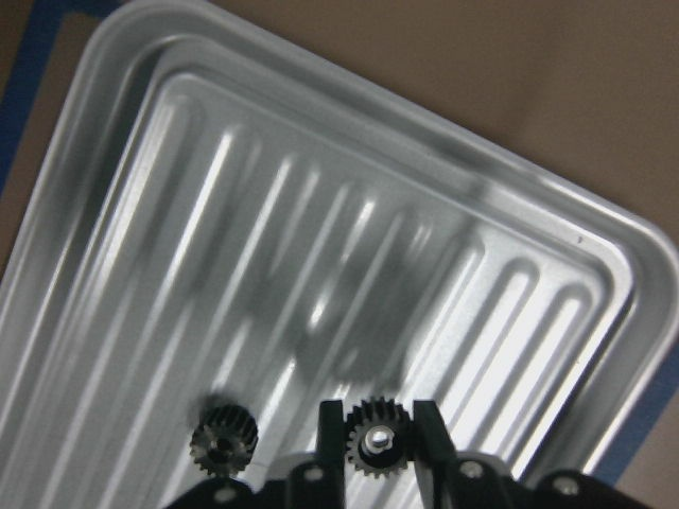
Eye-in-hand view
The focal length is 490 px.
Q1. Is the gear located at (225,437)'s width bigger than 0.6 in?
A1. yes

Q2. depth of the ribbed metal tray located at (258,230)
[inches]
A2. 8.0

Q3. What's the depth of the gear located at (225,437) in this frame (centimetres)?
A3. 20.0

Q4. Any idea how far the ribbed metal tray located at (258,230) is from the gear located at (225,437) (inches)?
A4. 3.3

